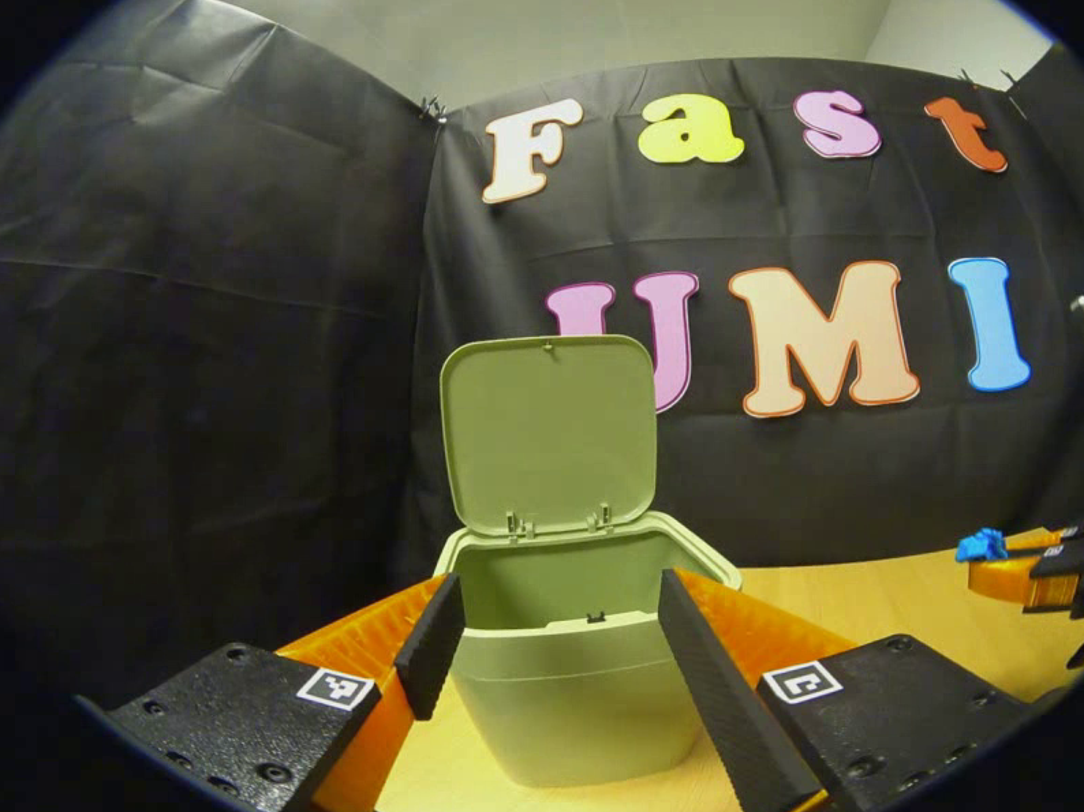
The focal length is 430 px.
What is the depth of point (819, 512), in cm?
65.0
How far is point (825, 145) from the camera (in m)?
0.640
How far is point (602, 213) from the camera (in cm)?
82.6
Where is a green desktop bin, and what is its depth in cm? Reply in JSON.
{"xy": [564, 545], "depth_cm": 39.1}
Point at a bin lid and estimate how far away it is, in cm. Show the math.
Position in the image: (545, 395)
Opposite edges: (445, 443), (655, 425)
Span in pixels = √((655 - 445)² + (443 - 425)²) = 211 px
Real span ≈ 19.1 cm
Distance = focal length × real span / span in pixels = 430 × 19.1 / 211 = 38.9 cm
